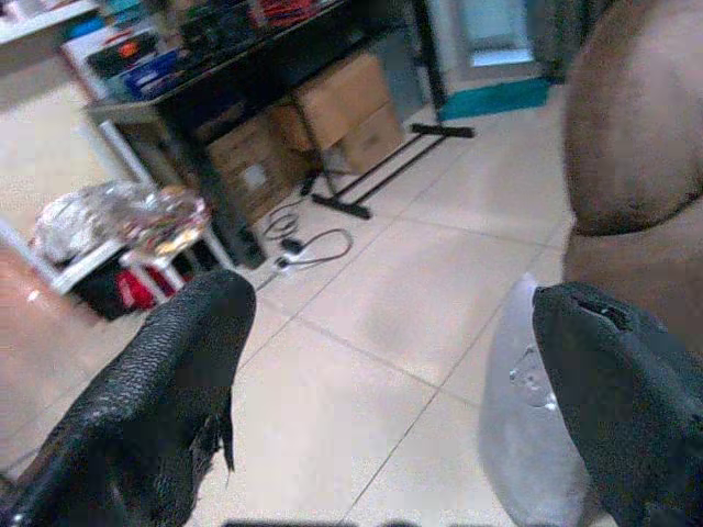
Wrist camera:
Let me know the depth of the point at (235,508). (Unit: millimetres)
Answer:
997 mm
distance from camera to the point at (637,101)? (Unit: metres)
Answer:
0.652 m
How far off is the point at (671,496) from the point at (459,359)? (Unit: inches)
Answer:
42.7 in
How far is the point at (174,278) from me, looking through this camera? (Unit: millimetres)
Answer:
1544 mm
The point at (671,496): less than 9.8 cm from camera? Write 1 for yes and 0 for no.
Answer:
1
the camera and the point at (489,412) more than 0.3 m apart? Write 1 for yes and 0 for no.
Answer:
1
